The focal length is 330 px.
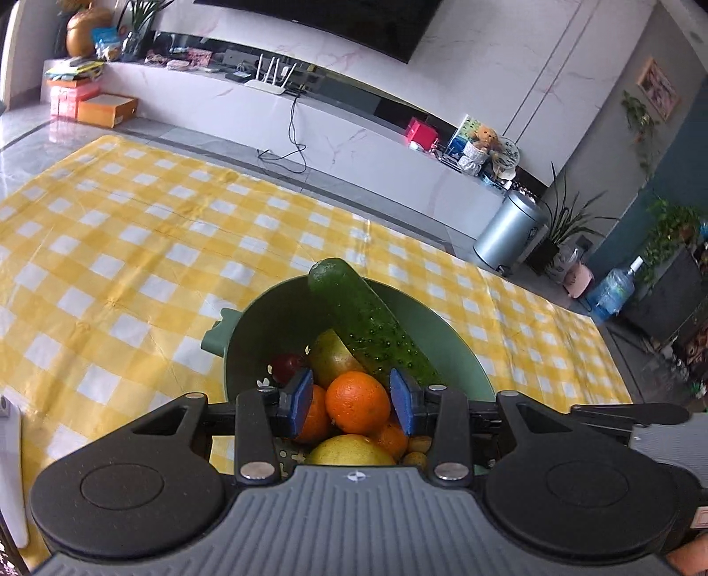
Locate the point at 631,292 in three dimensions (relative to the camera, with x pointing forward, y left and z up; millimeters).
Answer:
(1902, -2143, 27)

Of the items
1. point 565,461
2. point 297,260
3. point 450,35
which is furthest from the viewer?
point 450,35

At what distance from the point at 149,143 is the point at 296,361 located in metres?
1.524

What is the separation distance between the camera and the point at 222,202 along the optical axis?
404 mm

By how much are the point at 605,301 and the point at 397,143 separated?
2000 mm

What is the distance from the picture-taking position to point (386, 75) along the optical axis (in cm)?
148.3

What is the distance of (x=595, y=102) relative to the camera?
1.401 meters

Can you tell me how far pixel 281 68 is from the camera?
141.7 cm

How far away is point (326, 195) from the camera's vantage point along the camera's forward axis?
57.87 inches

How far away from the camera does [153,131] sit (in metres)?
1.288

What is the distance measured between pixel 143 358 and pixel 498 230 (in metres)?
1.705

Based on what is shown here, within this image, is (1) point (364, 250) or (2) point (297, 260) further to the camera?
(1) point (364, 250)

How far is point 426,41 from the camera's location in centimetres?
133.0

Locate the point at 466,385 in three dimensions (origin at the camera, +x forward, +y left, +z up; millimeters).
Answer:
(258, -92, -74)

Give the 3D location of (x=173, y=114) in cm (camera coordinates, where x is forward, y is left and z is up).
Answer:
(135.0, 95.8, 95.0)

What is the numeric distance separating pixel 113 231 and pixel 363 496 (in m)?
0.372

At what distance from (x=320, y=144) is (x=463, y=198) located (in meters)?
0.816

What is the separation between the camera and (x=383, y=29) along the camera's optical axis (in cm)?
123.8

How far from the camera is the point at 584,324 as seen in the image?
0.666 m

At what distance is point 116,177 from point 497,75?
6.168ft

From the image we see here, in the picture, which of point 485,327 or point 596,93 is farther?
point 596,93

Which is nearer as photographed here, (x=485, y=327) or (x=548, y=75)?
(x=485, y=327)

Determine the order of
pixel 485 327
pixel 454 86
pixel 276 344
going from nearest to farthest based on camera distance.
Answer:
pixel 276 344, pixel 485 327, pixel 454 86
